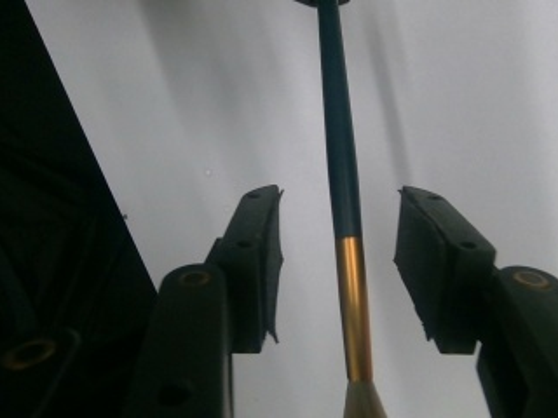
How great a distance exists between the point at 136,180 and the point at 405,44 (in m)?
0.16

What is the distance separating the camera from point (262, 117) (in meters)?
0.20

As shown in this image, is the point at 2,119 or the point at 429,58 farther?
the point at 2,119

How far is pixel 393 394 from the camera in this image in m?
0.23

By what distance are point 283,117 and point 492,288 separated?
15.0 cm

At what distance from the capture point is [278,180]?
20.6cm

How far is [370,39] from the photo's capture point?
0.611 ft

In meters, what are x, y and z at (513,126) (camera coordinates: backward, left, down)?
(-0.189, -0.123, -0.044)

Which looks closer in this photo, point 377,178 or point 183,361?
point 183,361

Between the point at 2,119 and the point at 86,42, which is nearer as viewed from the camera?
the point at 86,42

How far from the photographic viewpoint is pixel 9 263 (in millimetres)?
327

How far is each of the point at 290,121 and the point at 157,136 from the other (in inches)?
2.80

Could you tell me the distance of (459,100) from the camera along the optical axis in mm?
189

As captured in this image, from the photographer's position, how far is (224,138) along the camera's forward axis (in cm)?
20.4

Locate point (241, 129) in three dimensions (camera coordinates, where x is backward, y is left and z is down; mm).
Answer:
(-202, 19, -42)

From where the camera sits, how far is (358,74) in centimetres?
19.0

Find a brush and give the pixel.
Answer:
(337, 175)
